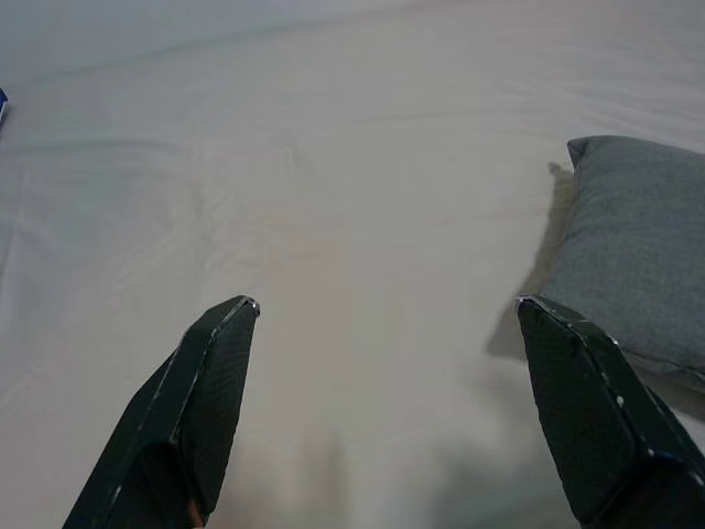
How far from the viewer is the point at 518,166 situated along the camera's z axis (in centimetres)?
51.8

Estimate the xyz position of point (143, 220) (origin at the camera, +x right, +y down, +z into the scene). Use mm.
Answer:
(-242, -48, 510)

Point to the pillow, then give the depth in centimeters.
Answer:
(639, 252), 33.3 centimeters

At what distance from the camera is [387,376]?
0.365 meters

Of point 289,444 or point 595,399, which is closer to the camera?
point 595,399

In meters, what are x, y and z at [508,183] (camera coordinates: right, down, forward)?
(0.172, -0.089, 0.500)

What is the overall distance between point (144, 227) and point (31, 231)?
5.91 inches

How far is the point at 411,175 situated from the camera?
0.520 metres

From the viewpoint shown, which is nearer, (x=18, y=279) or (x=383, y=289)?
(x=383, y=289)

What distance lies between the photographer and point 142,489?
0.064m

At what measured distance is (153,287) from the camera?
455mm

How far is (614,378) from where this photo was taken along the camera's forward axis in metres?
0.074

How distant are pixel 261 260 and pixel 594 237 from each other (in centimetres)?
30.5

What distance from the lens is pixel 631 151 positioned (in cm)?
40.5

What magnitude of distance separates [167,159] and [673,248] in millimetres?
553

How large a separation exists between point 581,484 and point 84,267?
52.3cm

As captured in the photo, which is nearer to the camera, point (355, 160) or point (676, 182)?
point (676, 182)

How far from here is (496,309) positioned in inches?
15.66
